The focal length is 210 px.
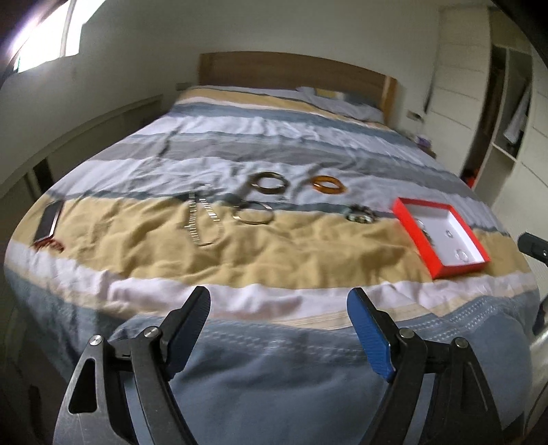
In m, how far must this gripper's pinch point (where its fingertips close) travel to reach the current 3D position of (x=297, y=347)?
0.10

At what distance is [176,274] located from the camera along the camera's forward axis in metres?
0.26

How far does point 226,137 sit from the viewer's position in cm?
66.1

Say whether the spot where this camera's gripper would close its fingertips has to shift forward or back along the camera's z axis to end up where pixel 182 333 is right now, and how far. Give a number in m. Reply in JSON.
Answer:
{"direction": "back", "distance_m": 0.058}

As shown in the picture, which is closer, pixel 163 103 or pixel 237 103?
pixel 237 103

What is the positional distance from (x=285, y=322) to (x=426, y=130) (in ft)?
8.06

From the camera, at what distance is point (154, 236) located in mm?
297

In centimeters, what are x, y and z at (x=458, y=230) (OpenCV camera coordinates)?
(47.1, -0.7, 40.4)

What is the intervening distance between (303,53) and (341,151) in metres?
1.45

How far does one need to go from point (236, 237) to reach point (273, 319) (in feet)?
0.45

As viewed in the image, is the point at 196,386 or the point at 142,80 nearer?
the point at 196,386

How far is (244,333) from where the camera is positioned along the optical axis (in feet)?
0.61

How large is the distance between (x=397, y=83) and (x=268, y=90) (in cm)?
132.3

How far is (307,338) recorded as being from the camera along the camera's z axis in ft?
0.65

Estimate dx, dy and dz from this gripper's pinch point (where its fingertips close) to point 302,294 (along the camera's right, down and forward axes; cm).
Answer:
(2.9, 4.0, 11.9)

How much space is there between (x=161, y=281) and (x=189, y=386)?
0.481 feet

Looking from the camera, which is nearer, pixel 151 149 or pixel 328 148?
pixel 151 149

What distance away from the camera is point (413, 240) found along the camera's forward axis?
1.162 feet

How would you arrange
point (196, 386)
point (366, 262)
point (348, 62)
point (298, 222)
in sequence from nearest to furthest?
1. point (196, 386)
2. point (366, 262)
3. point (298, 222)
4. point (348, 62)

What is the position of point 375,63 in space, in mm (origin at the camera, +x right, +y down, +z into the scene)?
(917, -1606, 1353)

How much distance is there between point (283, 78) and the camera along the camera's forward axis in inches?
59.04

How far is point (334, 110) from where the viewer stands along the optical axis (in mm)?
1428

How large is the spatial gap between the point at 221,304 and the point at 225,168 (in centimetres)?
34.1

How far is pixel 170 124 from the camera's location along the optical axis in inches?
31.15

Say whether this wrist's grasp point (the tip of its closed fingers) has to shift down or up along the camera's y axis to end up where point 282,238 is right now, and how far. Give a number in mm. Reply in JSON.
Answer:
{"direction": "up", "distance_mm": 27}

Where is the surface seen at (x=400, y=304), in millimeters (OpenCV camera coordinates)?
(164, 96, 240)

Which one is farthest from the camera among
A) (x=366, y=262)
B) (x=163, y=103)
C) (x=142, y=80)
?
(x=163, y=103)
